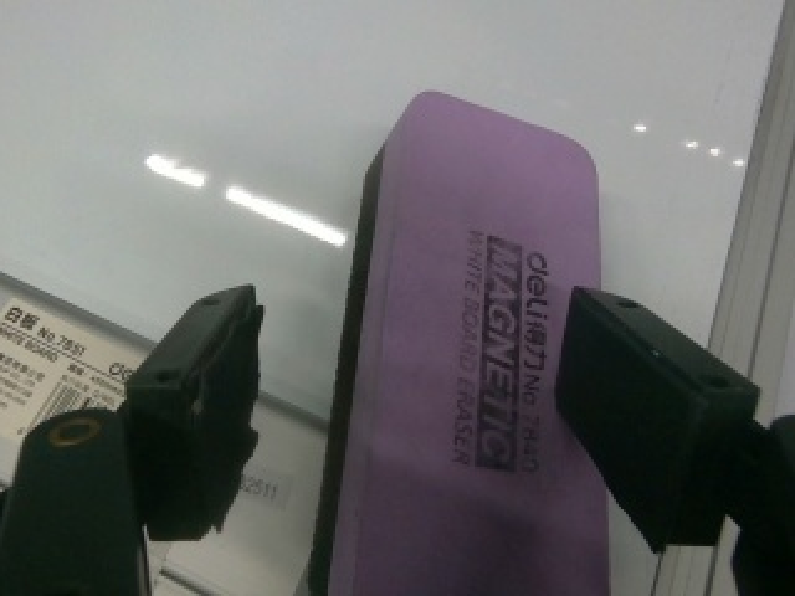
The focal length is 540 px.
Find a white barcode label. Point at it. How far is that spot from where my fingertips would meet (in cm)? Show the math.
Where the fingertips would meet: pixel (399, 329), depth ≈ 11.2 cm
White barcode label: pixel (36, 356), depth ≈ 13.8 cm
Ahead = object depth - fingertip depth = 13.8 - 11.2 = 2.6 cm
Right of the fingertips ≈ -9.1 cm
Down from the fingertips ≈ 0.9 cm
Straight-line distance = sqrt(ahead^2 + right^2 + down^2) = sqrt(2.6^2 + (-9.1)^2 + 0.9^2) = 9.5 cm
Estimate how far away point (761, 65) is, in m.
0.17
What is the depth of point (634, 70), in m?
0.17
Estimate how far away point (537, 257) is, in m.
0.11
